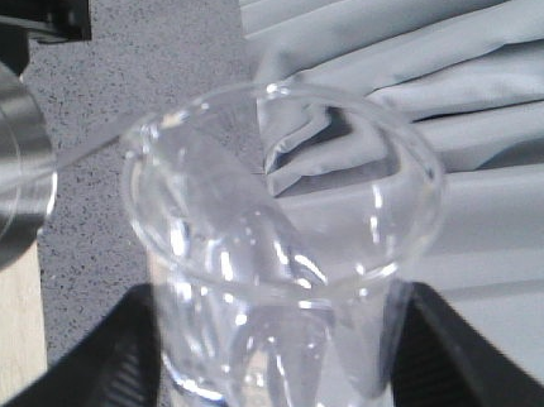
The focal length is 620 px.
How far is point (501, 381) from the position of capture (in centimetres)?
8.3

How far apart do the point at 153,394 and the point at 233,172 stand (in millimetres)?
127

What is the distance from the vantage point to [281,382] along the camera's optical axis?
11.3 centimetres

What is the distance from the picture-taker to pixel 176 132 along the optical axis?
0.745ft

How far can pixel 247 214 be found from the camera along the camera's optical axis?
0.13 meters

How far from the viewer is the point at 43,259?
362 millimetres

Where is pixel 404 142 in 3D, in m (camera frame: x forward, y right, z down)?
(0.462, 0.100, -0.046)

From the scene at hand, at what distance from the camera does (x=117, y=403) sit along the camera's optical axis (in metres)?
0.09

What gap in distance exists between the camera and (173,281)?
0.342 feet

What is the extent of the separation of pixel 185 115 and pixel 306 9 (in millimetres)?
408

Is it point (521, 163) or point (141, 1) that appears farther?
point (521, 163)

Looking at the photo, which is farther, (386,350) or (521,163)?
(521,163)

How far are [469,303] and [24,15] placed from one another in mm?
524

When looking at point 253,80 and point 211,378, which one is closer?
point 211,378

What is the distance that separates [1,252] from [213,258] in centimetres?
4.6

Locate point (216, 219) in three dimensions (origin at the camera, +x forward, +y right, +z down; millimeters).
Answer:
(126, -11, 3)

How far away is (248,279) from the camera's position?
12.9 cm
